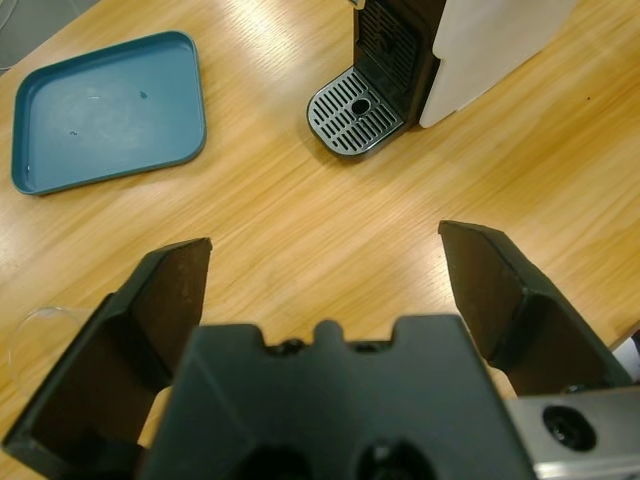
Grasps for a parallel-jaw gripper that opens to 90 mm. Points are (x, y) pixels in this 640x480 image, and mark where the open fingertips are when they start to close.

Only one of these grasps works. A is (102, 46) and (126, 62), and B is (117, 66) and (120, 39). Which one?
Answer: B

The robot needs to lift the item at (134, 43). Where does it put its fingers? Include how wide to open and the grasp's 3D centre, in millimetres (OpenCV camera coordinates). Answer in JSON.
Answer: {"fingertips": [[108, 164], [109, 189]], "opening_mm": 31, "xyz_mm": [-245, -93, 332]}

